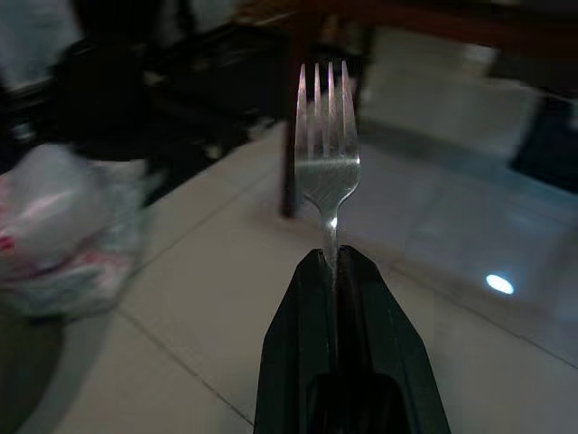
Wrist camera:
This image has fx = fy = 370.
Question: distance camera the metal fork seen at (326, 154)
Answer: 12.1 centimeters

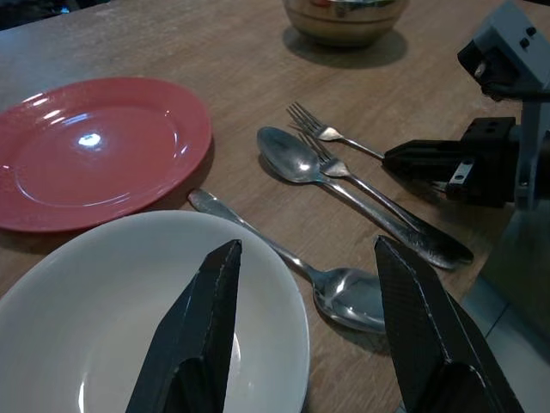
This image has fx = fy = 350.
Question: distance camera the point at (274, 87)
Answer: 37.5 centimeters

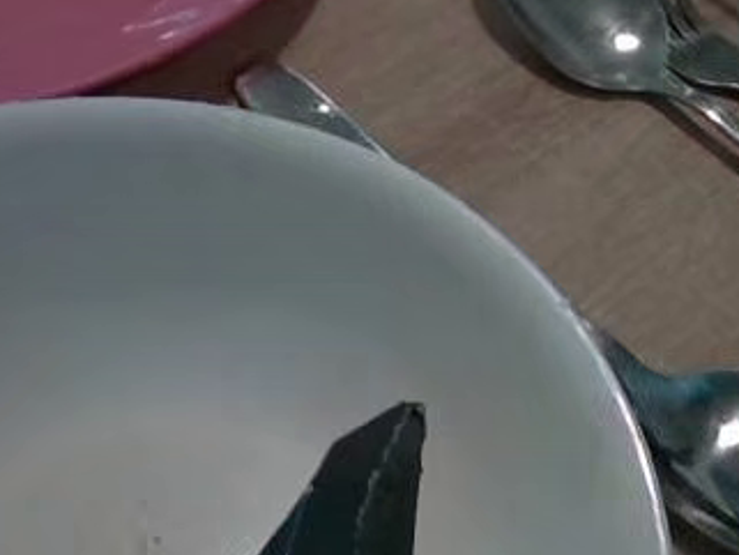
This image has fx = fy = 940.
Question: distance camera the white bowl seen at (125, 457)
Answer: 17.5 centimeters

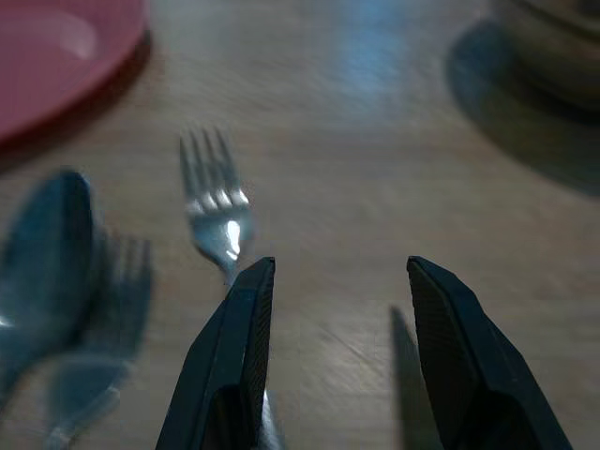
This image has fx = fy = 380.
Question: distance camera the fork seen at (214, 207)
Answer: 14.4 centimeters

